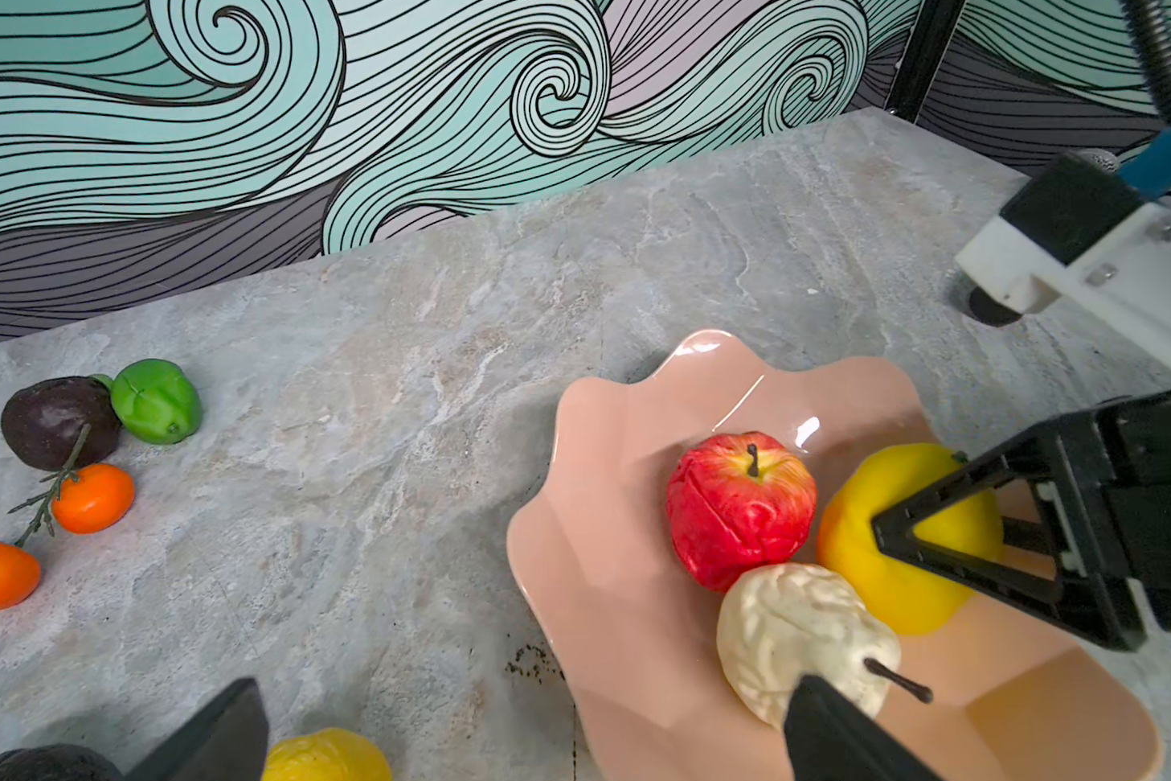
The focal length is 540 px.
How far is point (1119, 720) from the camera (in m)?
0.191
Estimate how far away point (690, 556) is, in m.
0.272
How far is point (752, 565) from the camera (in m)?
0.252
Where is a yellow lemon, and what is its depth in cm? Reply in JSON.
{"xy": [914, 601], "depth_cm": 23.1}
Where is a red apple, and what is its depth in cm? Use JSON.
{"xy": [742, 487], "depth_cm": 25.2}
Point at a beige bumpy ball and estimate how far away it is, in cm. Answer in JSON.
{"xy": [796, 624], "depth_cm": 21.1}
